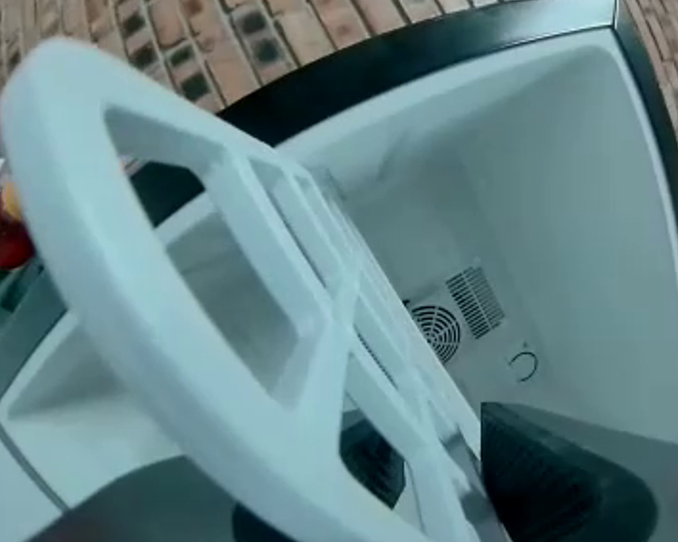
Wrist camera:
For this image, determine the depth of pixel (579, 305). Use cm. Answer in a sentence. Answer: The distance from the camera to pixel (579, 305) is 20.0 cm.
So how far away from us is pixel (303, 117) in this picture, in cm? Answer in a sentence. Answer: The estimated depth of pixel (303, 117) from the camera is 9.4 cm.
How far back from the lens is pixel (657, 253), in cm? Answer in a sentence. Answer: From where the picture was taken, pixel (657, 253) is about 9.9 cm away.
